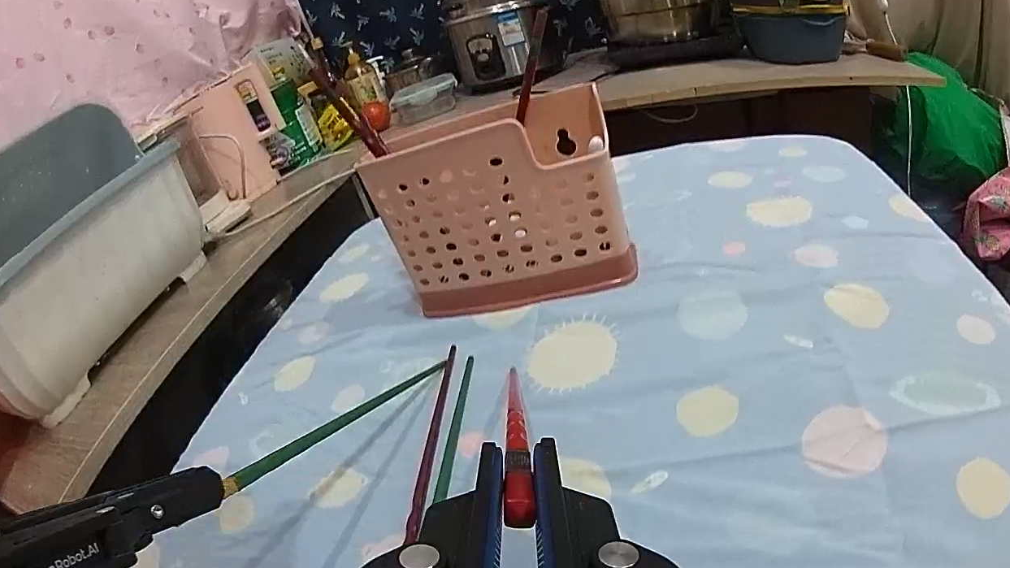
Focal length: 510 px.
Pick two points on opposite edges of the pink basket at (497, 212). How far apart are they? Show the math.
Actual size ≈ 16.0 cm
Edge pixels: (474, 112), (519, 305)
Size in pixels = √((519 - 474)² + (305 - 112)²) = 198 px
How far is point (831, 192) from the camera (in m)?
0.400
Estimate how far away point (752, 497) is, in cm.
21.4
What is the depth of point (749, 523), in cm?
20.4
